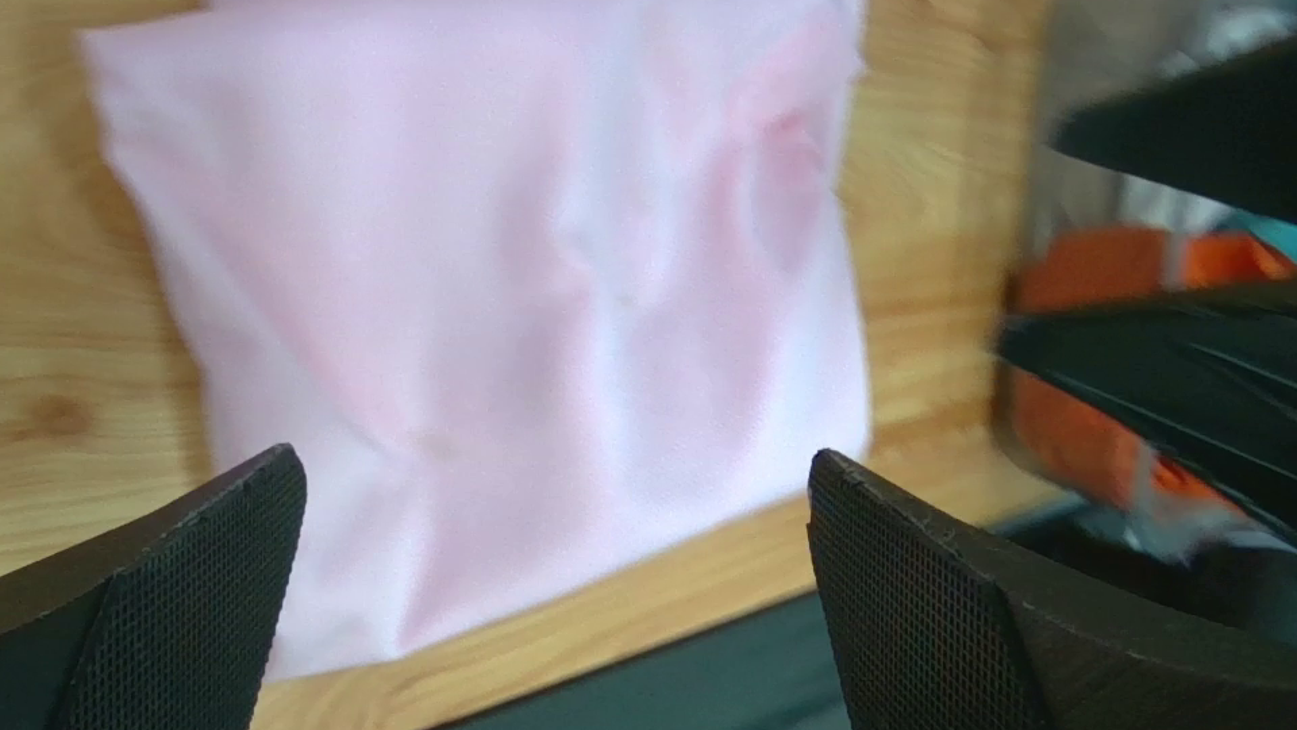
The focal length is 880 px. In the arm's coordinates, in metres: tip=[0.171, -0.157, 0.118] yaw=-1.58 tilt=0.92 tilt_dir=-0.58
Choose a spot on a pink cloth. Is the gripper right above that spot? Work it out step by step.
Pink cloth: at (470, 146)
Spot straight below the gripper: (328, 378)
Error right in the image ≈ 0.038 m
Error up in the image ≈ 0.062 m
Image right, in the arm's axes = (cos(yaw), sin(yaw)) = (cos(-1.58), sin(-1.58)) = (-0.009, -1.000)
Image up, in the arm's axes = (-sin(yaw), cos(yaw)) = (1.000, -0.009)
Move = error right · image right + error up · image up = 0.038 · (-0.009, -1.000) + 0.062 · (1.000, -0.009) = (0.062, -0.039) m
New position = tip + move = (0.171, -0.157) + (0.062, -0.039) = (0.233, -0.196) m
Distance to move = √(0.062² + (-0.039)²) = 0.073 m
Lined up (within 0.02 m)? 0.073 ≥ 0.02, so no
